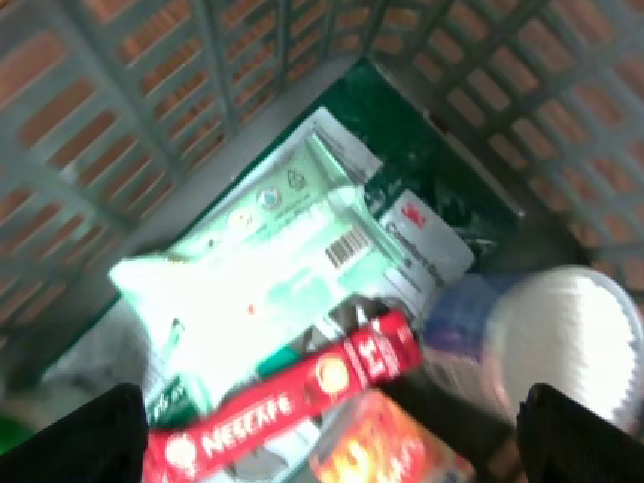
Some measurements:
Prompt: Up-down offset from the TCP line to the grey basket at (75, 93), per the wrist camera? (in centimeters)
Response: 5 cm up

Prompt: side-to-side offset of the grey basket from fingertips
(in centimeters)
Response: 7 cm to the left

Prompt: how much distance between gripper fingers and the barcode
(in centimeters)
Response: roughly 17 cm

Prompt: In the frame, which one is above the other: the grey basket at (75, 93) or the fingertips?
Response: the grey basket at (75, 93)

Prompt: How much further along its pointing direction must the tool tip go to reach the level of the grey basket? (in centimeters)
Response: roughly 6 cm

